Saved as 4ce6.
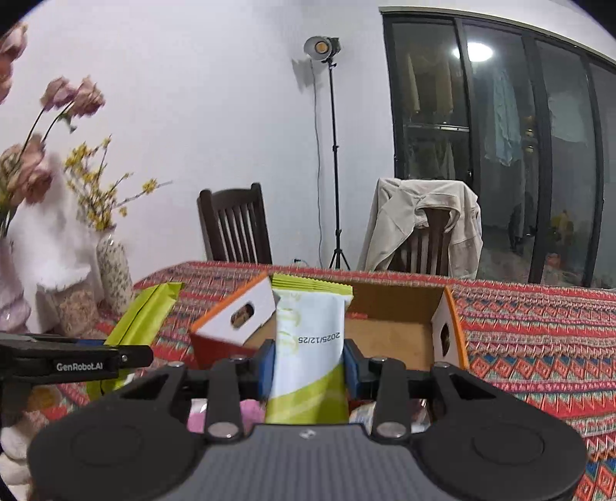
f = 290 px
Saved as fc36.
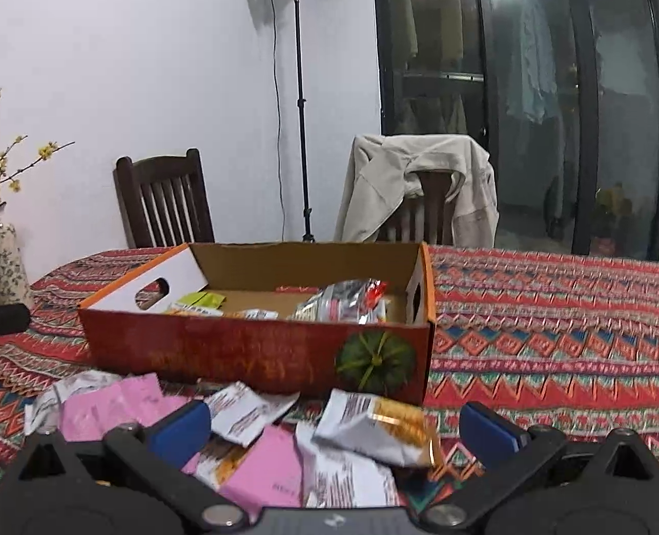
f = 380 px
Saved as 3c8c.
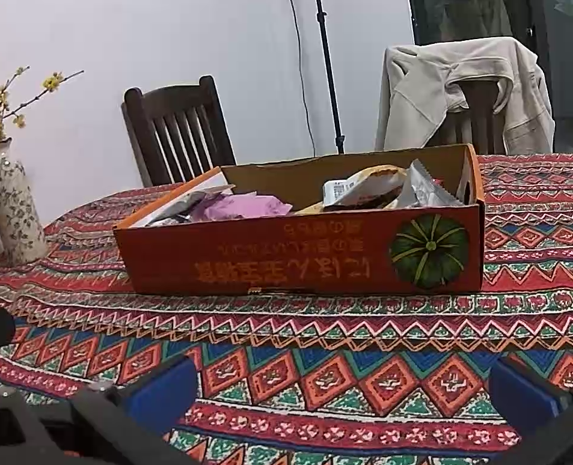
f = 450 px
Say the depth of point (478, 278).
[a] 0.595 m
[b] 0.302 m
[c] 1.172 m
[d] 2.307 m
b
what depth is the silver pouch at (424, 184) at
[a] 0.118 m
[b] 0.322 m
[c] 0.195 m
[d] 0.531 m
b
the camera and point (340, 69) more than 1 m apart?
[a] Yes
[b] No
a
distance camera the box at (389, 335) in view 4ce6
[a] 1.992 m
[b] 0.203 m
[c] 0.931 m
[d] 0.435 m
d
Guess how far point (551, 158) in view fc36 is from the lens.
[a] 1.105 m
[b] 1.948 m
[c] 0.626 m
b
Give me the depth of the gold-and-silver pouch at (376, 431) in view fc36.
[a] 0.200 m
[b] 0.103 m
a
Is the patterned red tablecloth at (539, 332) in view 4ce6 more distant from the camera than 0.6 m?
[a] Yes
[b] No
b
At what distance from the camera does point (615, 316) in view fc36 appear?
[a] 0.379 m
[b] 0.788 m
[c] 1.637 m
a
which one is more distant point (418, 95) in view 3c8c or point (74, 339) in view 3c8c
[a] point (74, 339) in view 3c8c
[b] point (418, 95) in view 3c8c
b
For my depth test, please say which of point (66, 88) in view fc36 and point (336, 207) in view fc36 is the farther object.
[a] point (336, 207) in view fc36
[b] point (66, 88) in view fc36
a
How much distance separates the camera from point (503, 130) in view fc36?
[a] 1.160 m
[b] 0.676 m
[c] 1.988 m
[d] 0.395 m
c
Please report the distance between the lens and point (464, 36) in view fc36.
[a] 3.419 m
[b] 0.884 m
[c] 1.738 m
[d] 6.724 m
c
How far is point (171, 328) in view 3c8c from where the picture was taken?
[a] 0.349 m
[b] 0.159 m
a
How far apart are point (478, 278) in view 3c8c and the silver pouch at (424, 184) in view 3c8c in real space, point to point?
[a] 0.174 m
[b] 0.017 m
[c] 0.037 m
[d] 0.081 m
d
